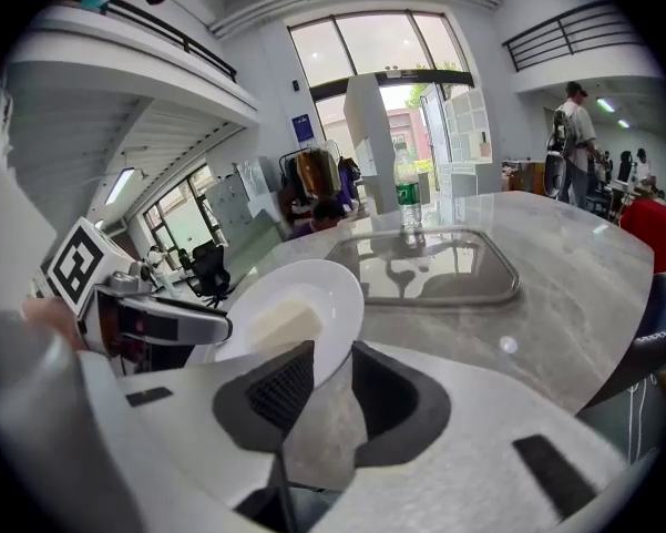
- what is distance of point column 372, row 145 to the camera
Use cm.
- 143.7 centimeters.
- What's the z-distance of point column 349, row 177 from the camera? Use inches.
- 102.3 inches.
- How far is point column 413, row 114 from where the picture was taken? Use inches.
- 105.5 inches.
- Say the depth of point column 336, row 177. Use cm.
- 252.3 centimeters.
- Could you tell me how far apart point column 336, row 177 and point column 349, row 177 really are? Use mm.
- 245 millimeters.
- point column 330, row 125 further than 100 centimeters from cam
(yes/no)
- Yes.
